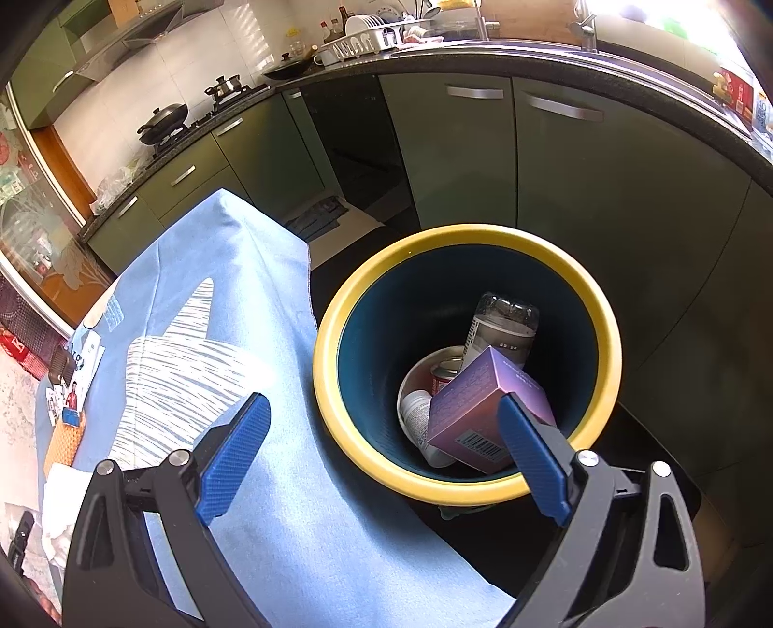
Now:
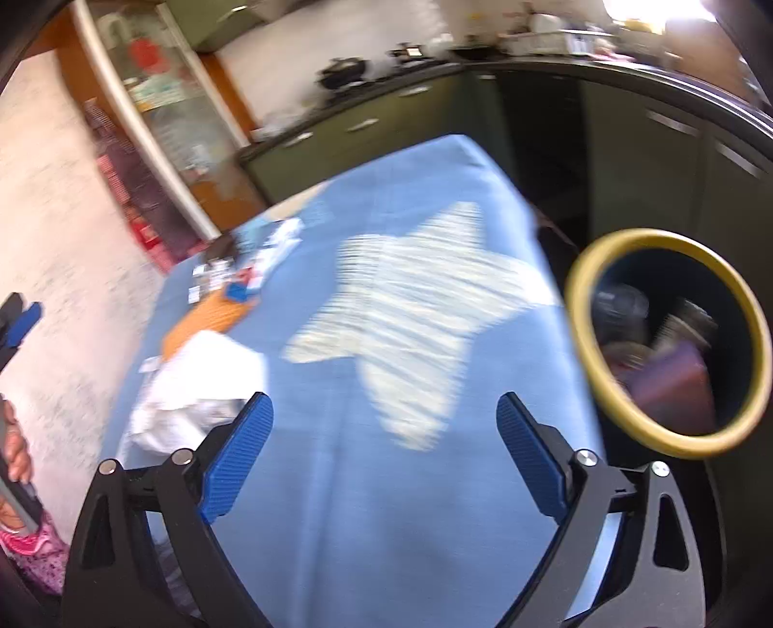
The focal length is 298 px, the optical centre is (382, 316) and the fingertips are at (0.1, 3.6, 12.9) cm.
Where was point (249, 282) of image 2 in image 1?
[76, 404]
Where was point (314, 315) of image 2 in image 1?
[117, 431]
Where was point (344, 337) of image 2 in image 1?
[129, 452]
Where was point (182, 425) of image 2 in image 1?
[68, 546]
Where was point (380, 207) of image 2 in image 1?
[152, 300]
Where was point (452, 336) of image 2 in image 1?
[185, 445]
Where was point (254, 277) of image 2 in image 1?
[77, 399]
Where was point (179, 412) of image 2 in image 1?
[61, 538]
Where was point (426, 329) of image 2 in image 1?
[170, 439]
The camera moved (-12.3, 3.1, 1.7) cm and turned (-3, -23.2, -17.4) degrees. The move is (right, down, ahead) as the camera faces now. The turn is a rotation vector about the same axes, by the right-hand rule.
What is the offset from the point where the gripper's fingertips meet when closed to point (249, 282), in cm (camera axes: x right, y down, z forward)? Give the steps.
Match in image 1: (76, 404)
Lens distortion: large, but it has little effect on this depth
With the camera's turn undone = (76, 404) rotated by (3, 23.2, 17.4) degrees = (252, 312)
Shift in y = 312 - 282 = 30 px
Pixels from centre = 312 - 316 = -4 px
Depth = (focal length × move down - pixels from centre × move ahead) / shift = (298 × 3.1 - (-4) × 1.7) / 30 = (923.8 - (-6.8)) / 30 = 930.6 / 30 = 31.0 cm
Right of the camera ≈ -15.1 cm
Down from the camera ≈ -3.8 cm
Offset = (right, down, depth) - fingertips = (-15.1, -3.8, 31.0) - (0.1, 3.6, 12.9) = (-15.2, -7.4, 18.1) cm
Between the fingers? no
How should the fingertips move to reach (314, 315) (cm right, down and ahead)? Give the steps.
Match in image 1: (117, 431)
Lens distortion: too large to triangulate
Depth by eye ≈ 25.5 cm
Right of the camera ≈ -6.0 cm
Down from the camera ≈ -0.1 cm
Offset = (right, down, depth) - fingertips = (-6.0, -0.1, 25.5) - (0.1, 3.6, 12.9) = (-6.1, -3.7, 12.6) cm
Between the fingers? no
